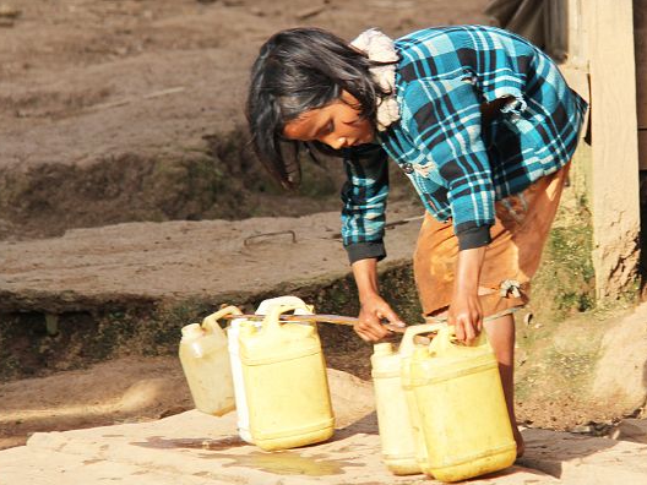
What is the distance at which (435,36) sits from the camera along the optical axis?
6.20 metres

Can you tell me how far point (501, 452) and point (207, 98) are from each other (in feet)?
39.2

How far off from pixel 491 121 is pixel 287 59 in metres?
0.81

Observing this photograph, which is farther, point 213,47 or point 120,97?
point 213,47

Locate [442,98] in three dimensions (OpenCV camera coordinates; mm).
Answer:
(303, -365, 5964)

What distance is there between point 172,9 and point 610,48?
16.1 meters

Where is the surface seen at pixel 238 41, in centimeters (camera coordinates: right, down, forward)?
(-84, -199, 2322)

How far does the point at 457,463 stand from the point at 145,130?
10348 mm

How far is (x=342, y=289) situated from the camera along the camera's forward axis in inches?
455

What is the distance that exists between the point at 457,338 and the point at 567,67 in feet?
16.3

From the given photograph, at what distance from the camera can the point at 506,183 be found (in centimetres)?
657

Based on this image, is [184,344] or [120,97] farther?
[120,97]

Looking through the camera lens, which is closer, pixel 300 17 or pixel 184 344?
pixel 184 344

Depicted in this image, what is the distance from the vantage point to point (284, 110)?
232 inches

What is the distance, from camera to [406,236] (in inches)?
496

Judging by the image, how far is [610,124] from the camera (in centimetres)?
1008

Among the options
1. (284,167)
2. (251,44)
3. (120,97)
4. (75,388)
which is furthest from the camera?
(251,44)

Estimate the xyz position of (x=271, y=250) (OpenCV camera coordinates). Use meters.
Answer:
(-0.28, 0.04, 12.64)

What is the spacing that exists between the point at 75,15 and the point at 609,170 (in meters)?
15.0

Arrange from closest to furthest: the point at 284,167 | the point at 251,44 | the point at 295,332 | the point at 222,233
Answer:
the point at 284,167 < the point at 295,332 < the point at 222,233 < the point at 251,44

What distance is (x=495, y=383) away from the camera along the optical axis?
6.26 metres

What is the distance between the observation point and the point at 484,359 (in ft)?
20.4

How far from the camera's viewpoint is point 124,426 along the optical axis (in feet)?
27.6
